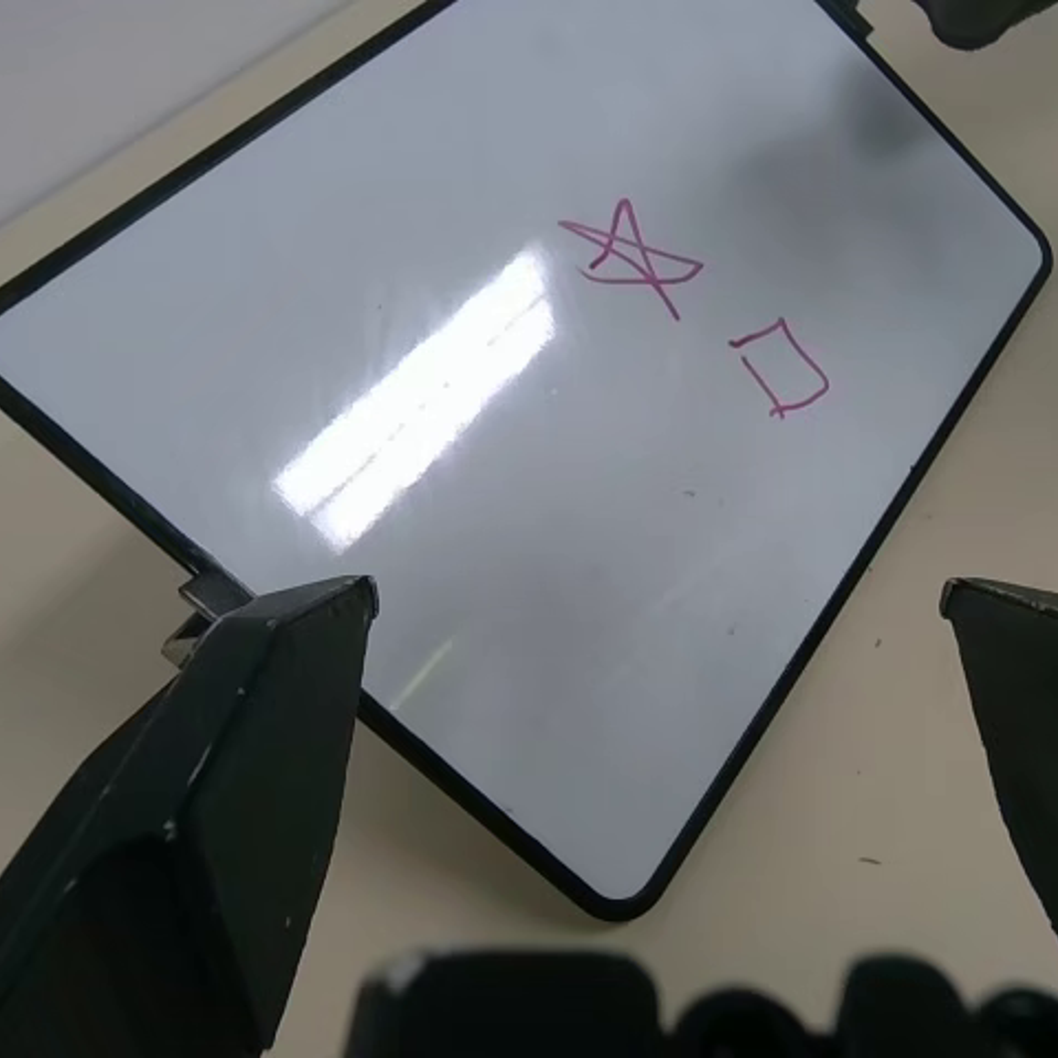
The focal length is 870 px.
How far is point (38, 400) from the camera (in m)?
0.17
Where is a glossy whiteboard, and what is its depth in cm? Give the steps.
Pixel: (580, 329)
Edges: (297, 108), (844, 578)
Apparent span = sqrt((844 - 297)^2 + (578 - 108)^2) = 721 px
True span: about 18.5 cm
Distance = focal length * true span / apparent span = 870 * 18.5 / 721 = 22.3 cm
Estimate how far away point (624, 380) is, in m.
0.23
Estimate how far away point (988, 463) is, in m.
0.28
